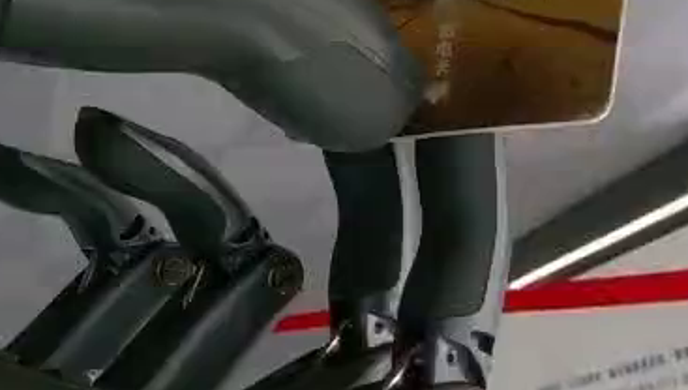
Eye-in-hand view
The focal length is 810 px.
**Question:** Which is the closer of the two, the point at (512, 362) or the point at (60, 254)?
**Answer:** point at (60, 254)

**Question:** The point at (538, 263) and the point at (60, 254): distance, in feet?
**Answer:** 7.7

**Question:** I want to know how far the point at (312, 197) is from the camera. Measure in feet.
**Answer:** 10.2

